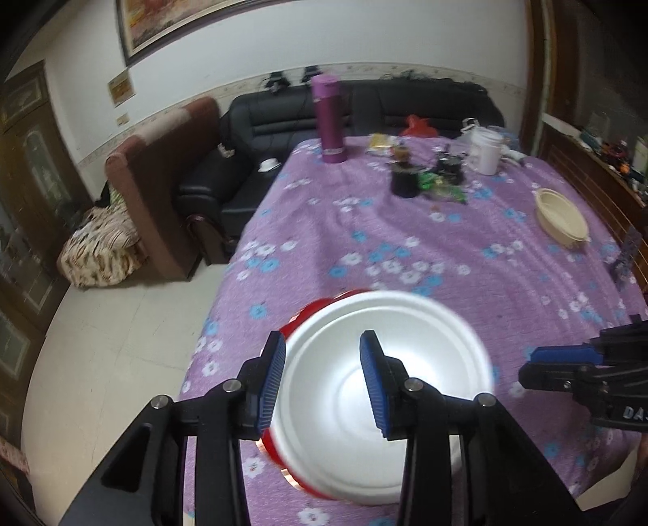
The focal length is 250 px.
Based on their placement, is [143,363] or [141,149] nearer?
[141,149]

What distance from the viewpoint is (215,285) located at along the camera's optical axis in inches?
54.35

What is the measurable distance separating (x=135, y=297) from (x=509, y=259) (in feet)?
6.419

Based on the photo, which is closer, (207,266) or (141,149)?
(141,149)

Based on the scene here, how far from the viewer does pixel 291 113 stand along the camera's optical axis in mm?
1302

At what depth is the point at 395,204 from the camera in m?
0.438

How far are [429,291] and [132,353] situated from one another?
5.152ft

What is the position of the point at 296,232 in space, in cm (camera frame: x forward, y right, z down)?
(39.2, -4.3, -6.4)

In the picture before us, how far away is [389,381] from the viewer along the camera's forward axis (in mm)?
79

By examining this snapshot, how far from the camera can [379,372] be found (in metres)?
0.084

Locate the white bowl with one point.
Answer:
(337,404)

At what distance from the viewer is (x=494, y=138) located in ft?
1.403

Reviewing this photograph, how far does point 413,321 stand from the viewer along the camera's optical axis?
7.08 inches

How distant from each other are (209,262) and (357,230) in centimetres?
135.1

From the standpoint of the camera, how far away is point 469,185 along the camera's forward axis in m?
0.459

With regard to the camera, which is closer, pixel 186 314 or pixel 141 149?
pixel 141 149

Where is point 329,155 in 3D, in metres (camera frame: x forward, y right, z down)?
(0.569, 0.016, -0.291)

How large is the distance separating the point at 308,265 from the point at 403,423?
0.292 meters
